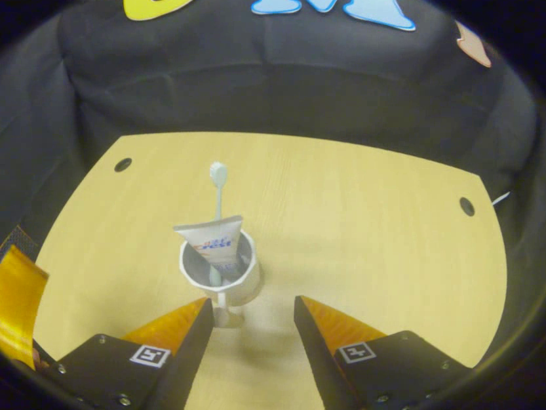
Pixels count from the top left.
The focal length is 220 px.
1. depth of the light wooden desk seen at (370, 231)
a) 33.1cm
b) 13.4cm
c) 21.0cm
a) 33.1cm
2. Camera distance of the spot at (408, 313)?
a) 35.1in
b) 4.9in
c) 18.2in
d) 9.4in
d) 9.4in
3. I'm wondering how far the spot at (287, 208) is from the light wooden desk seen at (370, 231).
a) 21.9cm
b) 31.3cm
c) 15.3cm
c) 15.3cm
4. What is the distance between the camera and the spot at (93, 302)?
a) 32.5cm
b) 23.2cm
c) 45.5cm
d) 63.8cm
b) 23.2cm
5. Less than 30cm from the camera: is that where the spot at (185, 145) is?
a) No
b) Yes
a) No
